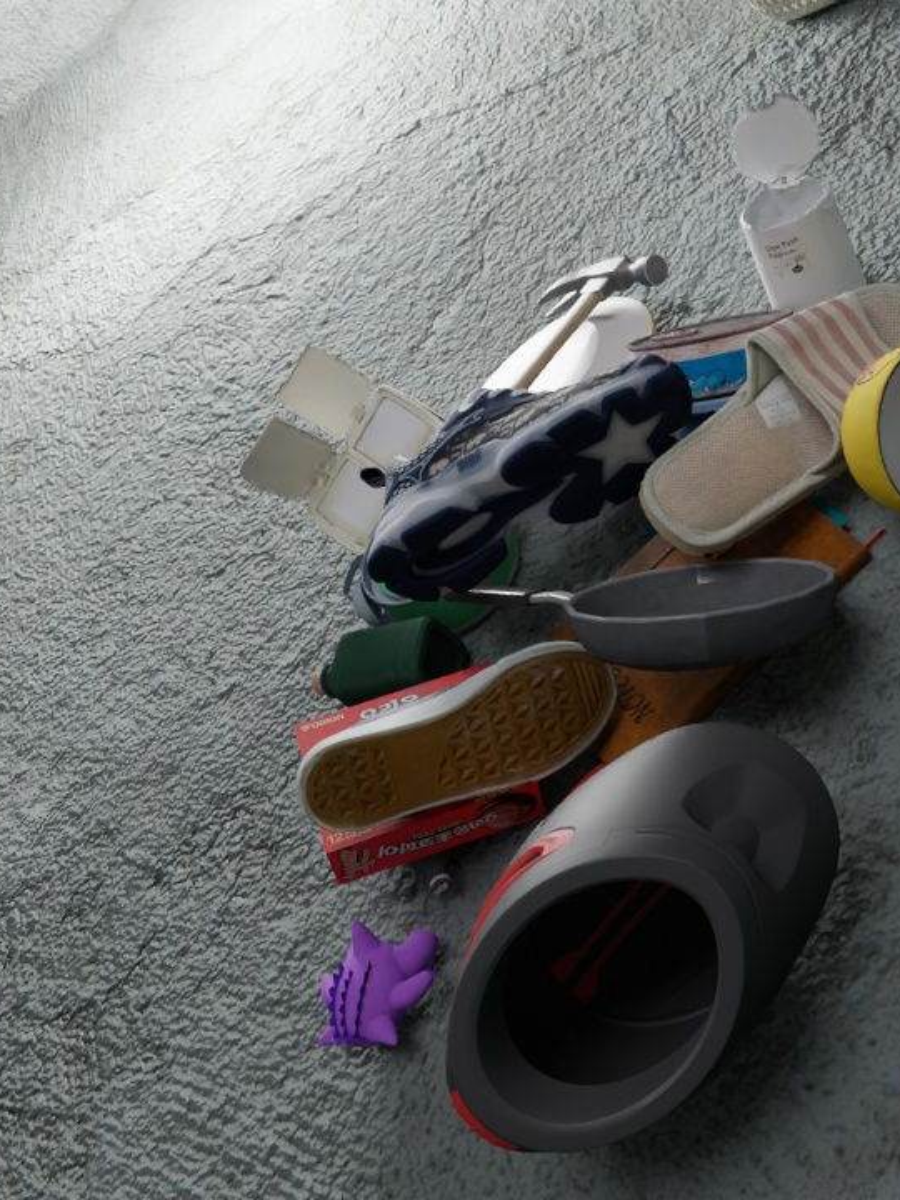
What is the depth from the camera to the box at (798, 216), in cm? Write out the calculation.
Edges: (759, 107), (821, 301)
Real span parallel to the image plane ≈ 15.9 cm
Span in the image = √((821 − 759)² + (301 − 107)²) = 204 px
Focal length ≈ 1530 px
Depth = focal length × real span / span in the image = 1530 × 15.9 / 204 = 119.2 cm
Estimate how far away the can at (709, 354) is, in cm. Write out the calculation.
Edges: (630, 344), (787, 316)
Real span parallel to the image plane ≈ 12.3 cm
Span in the image = √((787 − 630)² + (344 − 316)²) = 159 px
Depth = focal length × real span / span in the image = 1530 × 12.3 / 159 = 118.4 cm
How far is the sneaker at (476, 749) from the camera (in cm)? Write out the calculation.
Edges: (306, 813), (614, 674)
Real span parallel to the image plane ≈ 23.5 cm
Span in the image = √((614 − 306)² + (813 − 674)²) = 338 px
Depth = focal length × real span / span in the image = 1530 × 23.5 / 338 = 106.4 cm
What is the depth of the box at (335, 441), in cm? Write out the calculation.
Edges: (404, 393), (319, 528)
Real span parallel to the image plane ≈ 14.0 cm
Span in the image = √((404 − 319)² + (528 − 393)²) = 160 px
Depth = focal length × real span / span in the image = 1530 × 14.0 / 160 = 133.9 cm
